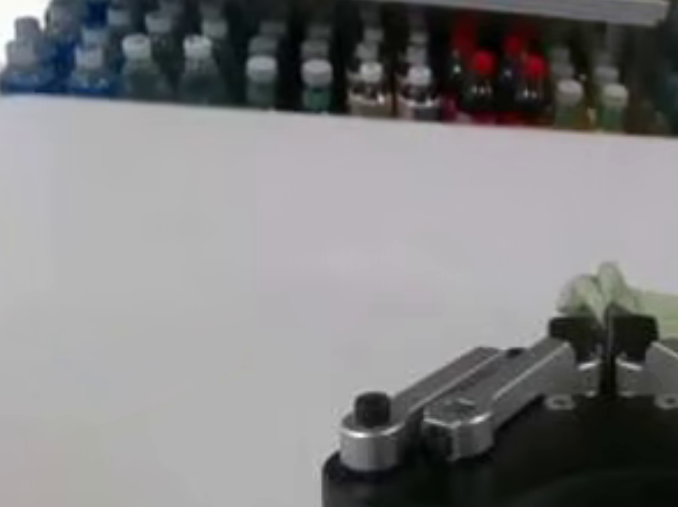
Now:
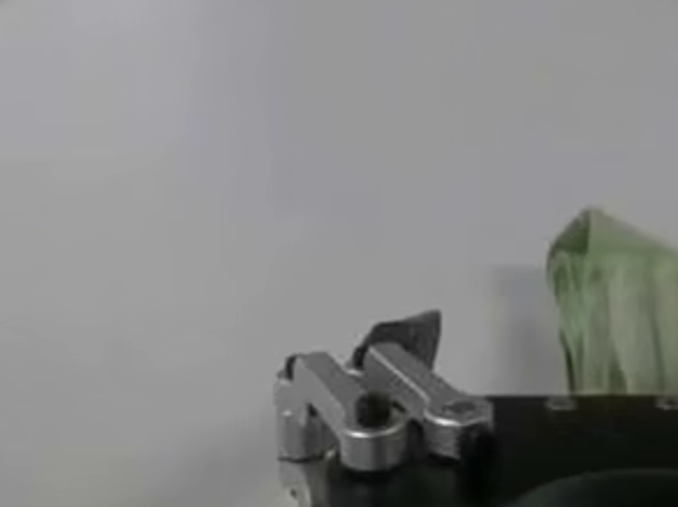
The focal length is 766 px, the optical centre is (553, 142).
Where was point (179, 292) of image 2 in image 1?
out of view
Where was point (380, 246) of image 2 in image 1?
out of view
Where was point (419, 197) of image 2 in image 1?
out of view
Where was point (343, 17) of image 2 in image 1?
[209, 305]
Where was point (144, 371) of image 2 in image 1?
out of view
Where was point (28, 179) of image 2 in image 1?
out of view
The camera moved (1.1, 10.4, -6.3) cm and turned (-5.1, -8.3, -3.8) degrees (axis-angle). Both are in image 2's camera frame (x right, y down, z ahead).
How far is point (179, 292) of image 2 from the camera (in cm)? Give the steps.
Match in image 1: out of view, so can't triangulate
Depth by eye ≈ 26.2 cm
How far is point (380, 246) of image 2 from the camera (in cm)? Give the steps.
Match in image 1: out of view, so can't triangulate
Depth by eye ≈ 29.3 cm
